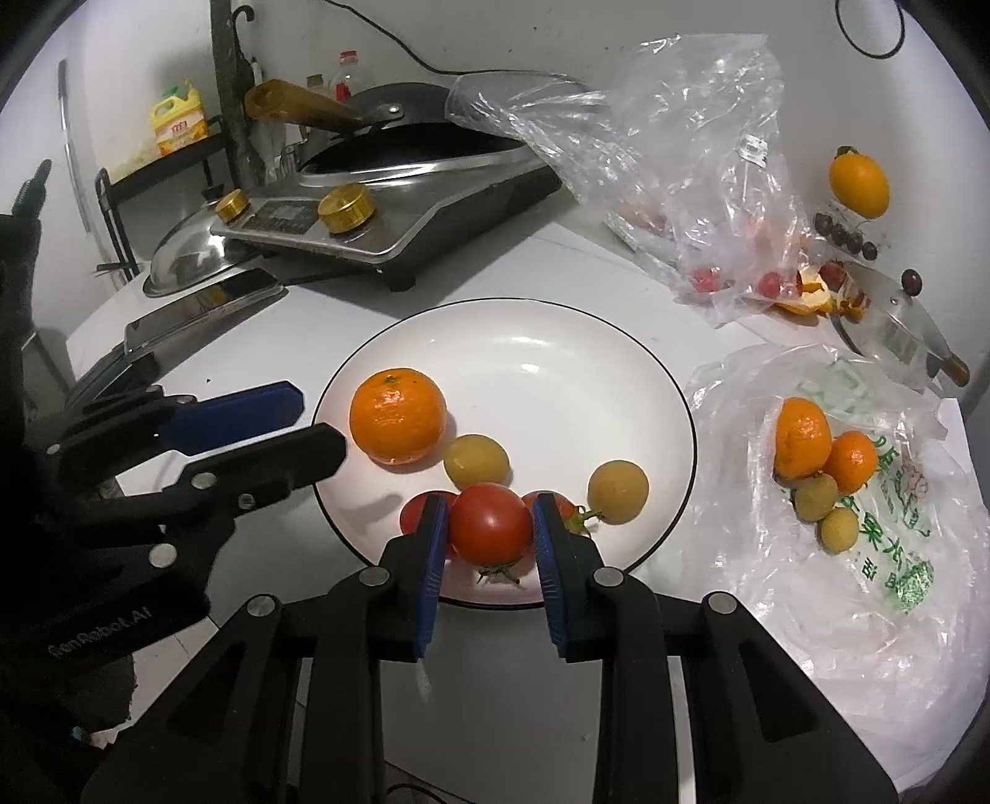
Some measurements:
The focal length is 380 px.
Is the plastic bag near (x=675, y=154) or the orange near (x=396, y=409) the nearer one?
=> The orange.
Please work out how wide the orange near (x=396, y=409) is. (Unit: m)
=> 0.043 m.
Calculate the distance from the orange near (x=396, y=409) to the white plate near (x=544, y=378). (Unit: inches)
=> 3.7 in.
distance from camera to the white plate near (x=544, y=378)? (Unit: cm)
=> 21.5 cm.
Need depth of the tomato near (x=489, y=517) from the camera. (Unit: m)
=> 0.109 m.
